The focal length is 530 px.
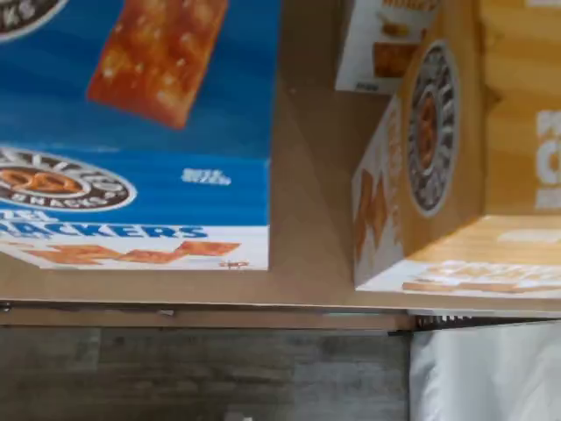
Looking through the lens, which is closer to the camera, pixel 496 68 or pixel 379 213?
pixel 496 68

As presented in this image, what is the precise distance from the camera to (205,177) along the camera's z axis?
0.484 ft

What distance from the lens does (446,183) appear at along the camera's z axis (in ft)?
0.498

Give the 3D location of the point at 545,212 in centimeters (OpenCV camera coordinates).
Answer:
(6.1, -0.2, 12.7)

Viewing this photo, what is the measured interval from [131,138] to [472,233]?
0.307ft

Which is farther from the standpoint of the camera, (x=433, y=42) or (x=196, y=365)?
(x=196, y=365)

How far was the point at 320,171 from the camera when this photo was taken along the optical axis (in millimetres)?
348

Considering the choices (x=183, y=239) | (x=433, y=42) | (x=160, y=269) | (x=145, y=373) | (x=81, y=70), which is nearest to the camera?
(x=81, y=70)

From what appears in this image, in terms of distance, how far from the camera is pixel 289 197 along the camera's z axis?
0.343m

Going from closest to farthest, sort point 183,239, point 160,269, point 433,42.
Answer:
point 433,42, point 183,239, point 160,269

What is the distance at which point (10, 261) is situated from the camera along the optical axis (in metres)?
0.333

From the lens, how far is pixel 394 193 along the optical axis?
217mm

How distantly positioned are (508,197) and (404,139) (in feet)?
0.254

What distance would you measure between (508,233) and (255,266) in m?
0.190

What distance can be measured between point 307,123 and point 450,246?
204 millimetres

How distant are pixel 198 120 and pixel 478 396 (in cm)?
92.9

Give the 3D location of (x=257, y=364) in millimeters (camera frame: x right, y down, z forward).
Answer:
(-59, 277, 1019)

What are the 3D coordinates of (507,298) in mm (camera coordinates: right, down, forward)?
(133, 47, 321)

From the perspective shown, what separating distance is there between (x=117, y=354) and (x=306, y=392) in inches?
14.55

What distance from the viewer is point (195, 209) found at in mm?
182

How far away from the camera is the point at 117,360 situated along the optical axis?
1.017 m

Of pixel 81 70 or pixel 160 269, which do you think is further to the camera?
pixel 160 269

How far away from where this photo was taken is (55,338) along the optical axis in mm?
1024
